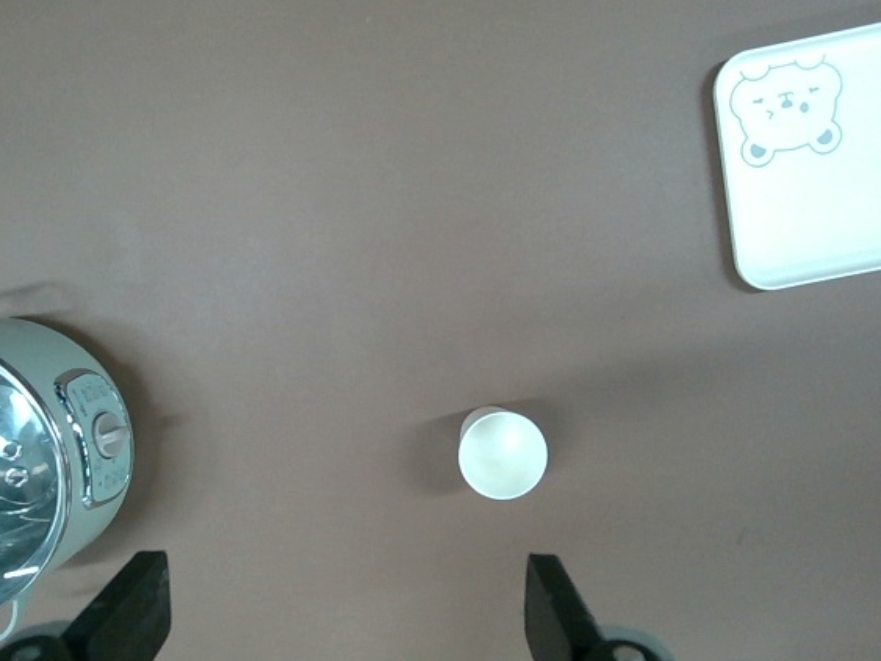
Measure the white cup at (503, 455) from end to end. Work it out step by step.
Actual size: about 7.7 cm
Edge pixels: (503, 409), (503, 498)
Size in the image = 498 - 409 = 89 px
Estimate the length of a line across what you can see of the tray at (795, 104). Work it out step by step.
Actual size: about 22.3 cm
Edge pixels: (794, 40), (823, 280)
Size in the image = sqrt((823 - 794)^2 + (280 - 40)^2) = 242 px
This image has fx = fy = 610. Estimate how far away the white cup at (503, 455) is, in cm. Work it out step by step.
Distance = focal length * actual size / size in the image = 610 * 7.7 / 89 = 52.8 cm
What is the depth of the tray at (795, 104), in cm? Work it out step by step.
Distance = focal length * actual size / size in the image = 610 * 22.3 / 242 = 56.2 cm
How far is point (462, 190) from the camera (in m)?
0.582
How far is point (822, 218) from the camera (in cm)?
57.3
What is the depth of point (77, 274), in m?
0.601
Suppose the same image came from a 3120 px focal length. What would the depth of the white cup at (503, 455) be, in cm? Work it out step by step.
Distance = focal length * actual size / size in the image = 3120 * 7.7 / 89 = 269.9 cm
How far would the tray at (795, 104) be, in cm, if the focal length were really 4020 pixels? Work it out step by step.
Distance = focal length * actual size / size in the image = 4020 * 22.3 / 242 = 370.4 cm
